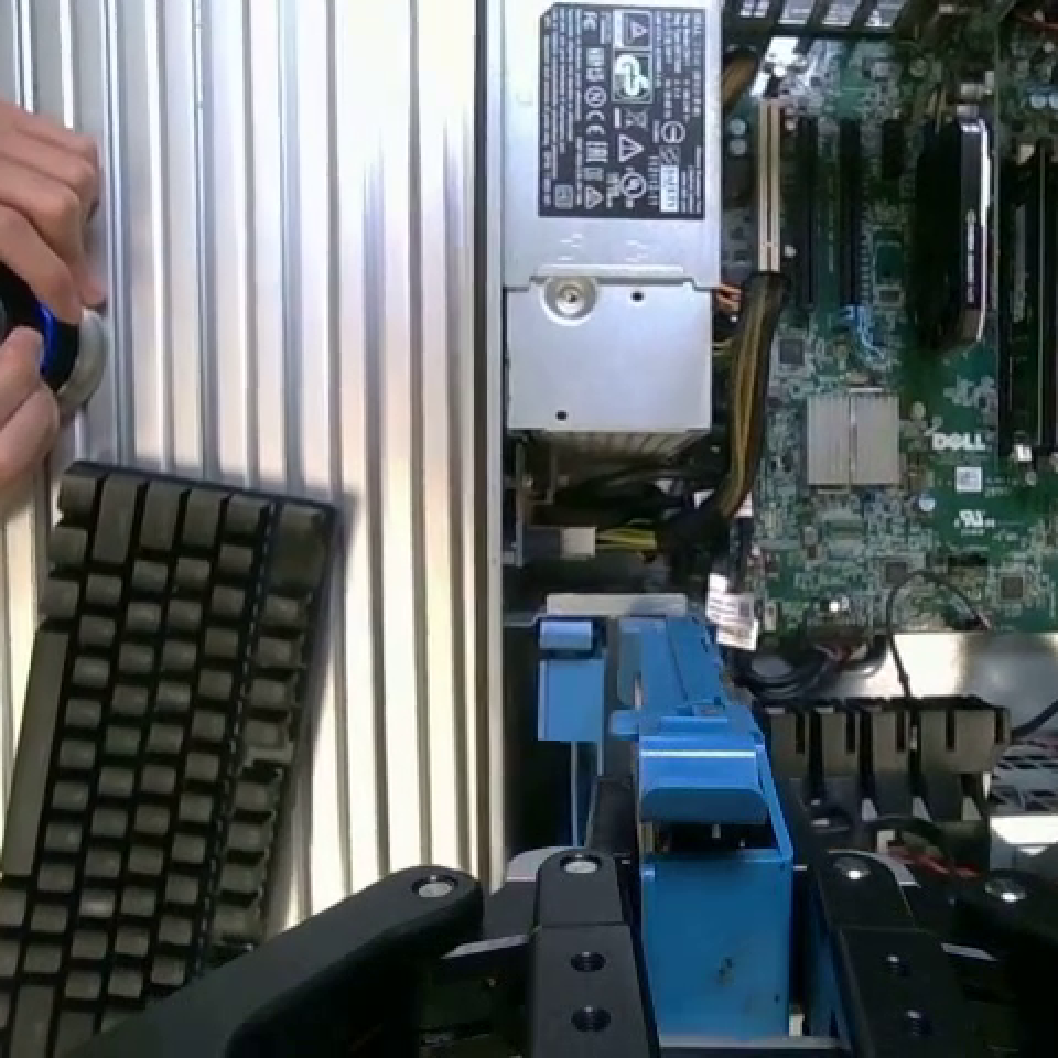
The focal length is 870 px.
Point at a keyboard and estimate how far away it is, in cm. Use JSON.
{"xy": [181, 605], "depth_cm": 39.2}
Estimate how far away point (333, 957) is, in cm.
8.6
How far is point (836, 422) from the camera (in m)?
0.408
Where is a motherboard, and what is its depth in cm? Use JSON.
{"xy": [1054, 353], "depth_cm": 41.0}
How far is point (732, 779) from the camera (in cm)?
12.2
